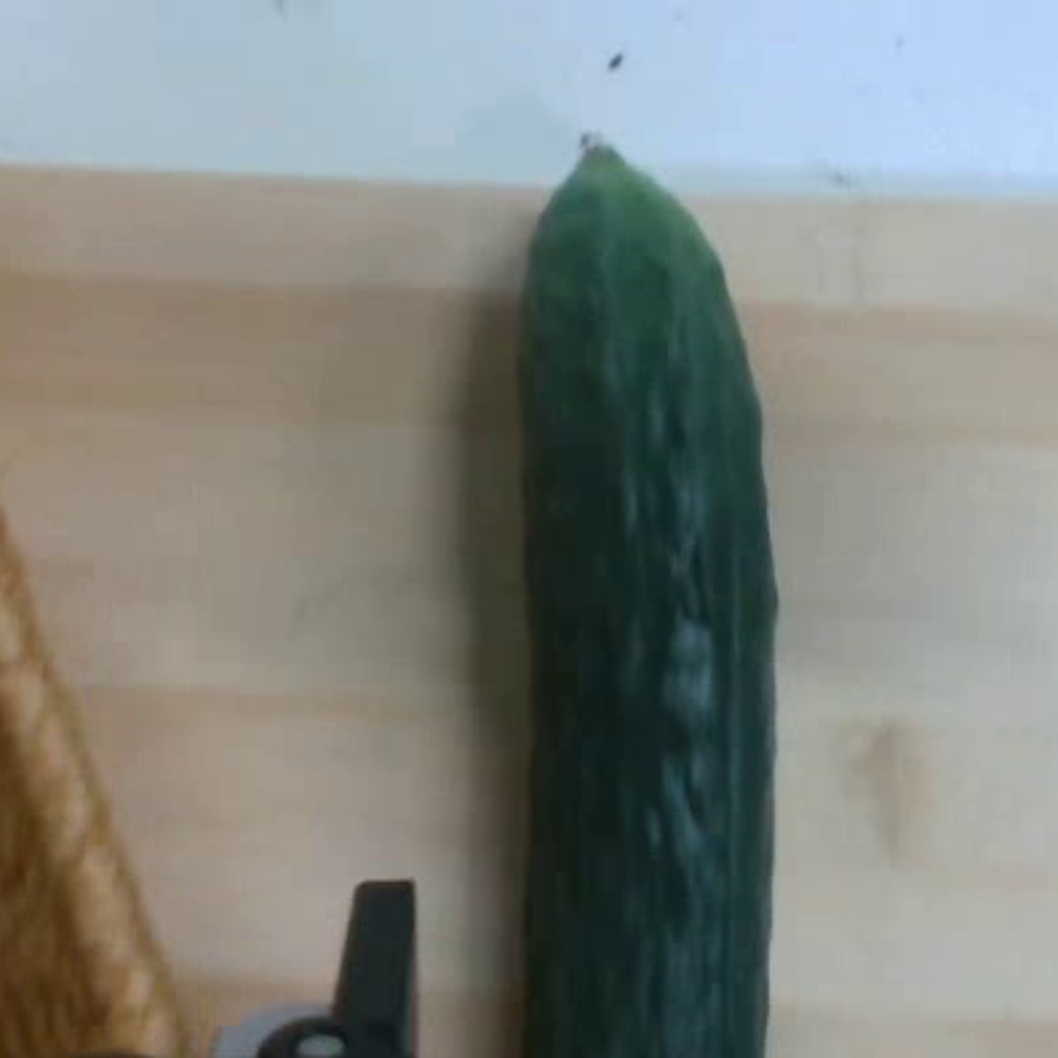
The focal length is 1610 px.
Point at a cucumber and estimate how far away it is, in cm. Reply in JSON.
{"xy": [645, 720], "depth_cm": 25.4}
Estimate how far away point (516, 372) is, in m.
0.29
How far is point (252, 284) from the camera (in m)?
0.30
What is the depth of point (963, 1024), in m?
0.28
